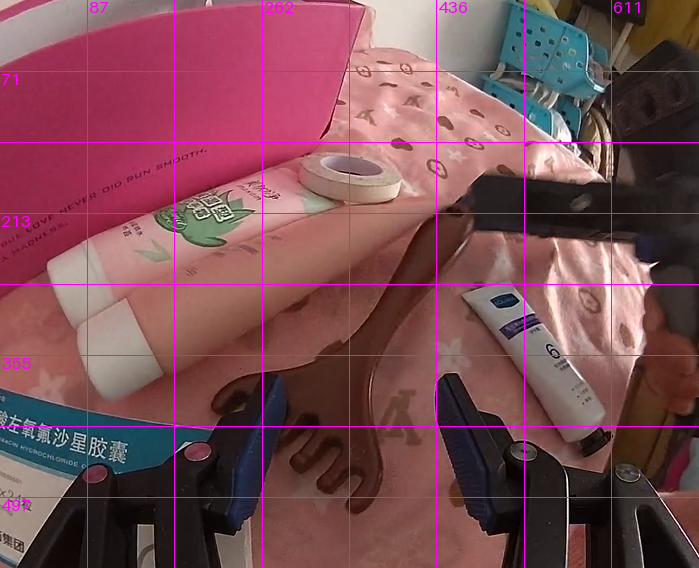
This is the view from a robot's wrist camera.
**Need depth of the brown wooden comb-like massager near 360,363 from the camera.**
About 0.122 m

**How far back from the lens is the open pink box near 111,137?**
About 0.118 m

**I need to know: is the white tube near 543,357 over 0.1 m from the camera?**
Yes

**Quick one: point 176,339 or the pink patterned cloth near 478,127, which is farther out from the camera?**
The pink patterned cloth near 478,127

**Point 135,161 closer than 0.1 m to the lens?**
No

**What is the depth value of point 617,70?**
About 0.698 m

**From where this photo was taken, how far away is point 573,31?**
About 0.510 m

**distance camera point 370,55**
About 0.391 m

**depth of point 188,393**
About 0.118 m

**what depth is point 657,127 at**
About 0.111 m

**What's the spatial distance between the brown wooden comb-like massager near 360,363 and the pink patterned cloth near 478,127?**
About 0.290 m

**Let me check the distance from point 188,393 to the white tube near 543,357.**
About 0.148 m

